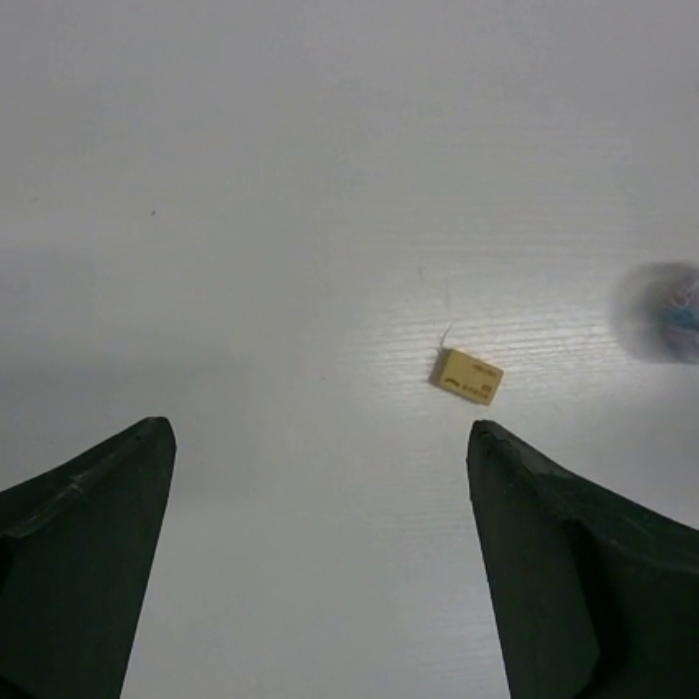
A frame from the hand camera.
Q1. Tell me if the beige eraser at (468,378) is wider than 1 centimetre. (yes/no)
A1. Yes.

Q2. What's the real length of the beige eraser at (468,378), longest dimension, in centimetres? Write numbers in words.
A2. Four centimetres.

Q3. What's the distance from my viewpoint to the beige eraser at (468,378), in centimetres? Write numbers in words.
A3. Thirty-five centimetres.

